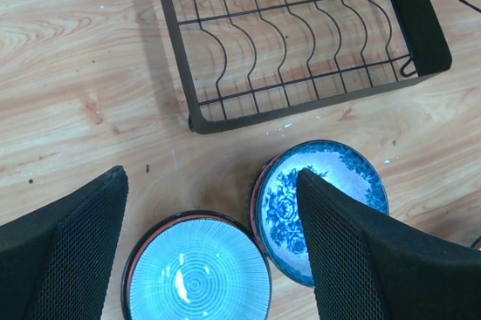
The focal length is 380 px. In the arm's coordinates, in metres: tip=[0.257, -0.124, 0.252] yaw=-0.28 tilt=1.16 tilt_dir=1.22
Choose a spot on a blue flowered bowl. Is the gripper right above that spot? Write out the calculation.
Blue flowered bowl: at (327, 157)
Where the gripper would land: (169, 208)
Error right in the picture ≈ 0.132 m
Error up in the picture ≈ 0.044 m
Picture right, in the arm's axes = (cos(yaw), sin(yaw)) = (cos(-0.28), sin(-0.28)) = (0.961, -0.276)
Picture up, in the arm's axes = (-sin(yaw), cos(yaw)) = (0.276, 0.961)
Move = error right × picture right + error up × picture up = 0.132 × (0.961, -0.276) + 0.044 × (0.276, 0.961) = (0.139, 0.006) m
Goal = tip + move = (0.257, -0.124) + (0.139, 0.006) = (0.396, -0.118) m
Length of the move = √(0.139² + 0.006²) = 0.139 m
Lined up (within 0.02 m)? 0.139 ≥ 0.02, so no
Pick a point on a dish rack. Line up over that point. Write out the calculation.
Dish rack: at (297, 39)
Where the gripper would land: (169, 208)
Error right in the picture ≈ 0.139 m
Error up in the picture ≈ 0.200 m
Picture right, in the arm's axes = (cos(yaw), sin(yaw)) = (cos(-0.28), sin(-0.28)) = (0.961, -0.276)
Picture up, in the arm's axes = (-sin(yaw), cos(yaw)) = (0.276, 0.961)
Move = error right × picture right + error up × picture up = 0.139 × (0.961, -0.276) + 0.200 × (0.276, 0.961) = (0.189, 0.154) m
Goal = tip + move = (0.257, -0.124) + (0.189, 0.154) = (0.446, 0.030) m
Length of the move = √(0.189² + 0.154²) = 0.244 m
Lined up to begin with (within 0.02 m)? 0.244 ≥ 0.02, so no
